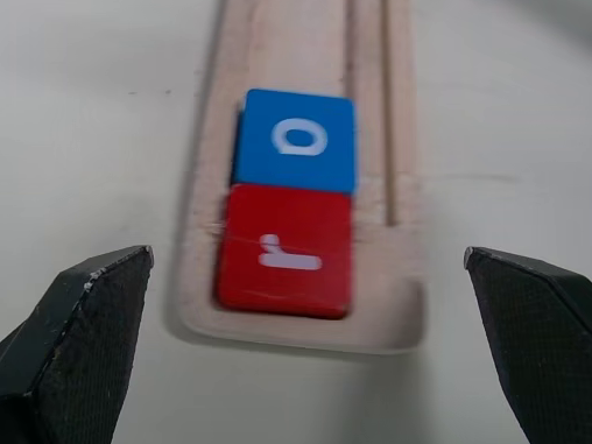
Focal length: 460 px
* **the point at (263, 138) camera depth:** 11.9 cm
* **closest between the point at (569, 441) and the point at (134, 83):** The point at (569, 441)
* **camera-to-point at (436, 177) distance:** 12.8 cm
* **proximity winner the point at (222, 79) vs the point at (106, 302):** The point at (106, 302)
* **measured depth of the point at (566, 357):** 7.0 cm
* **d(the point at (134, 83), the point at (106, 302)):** 7.9 cm
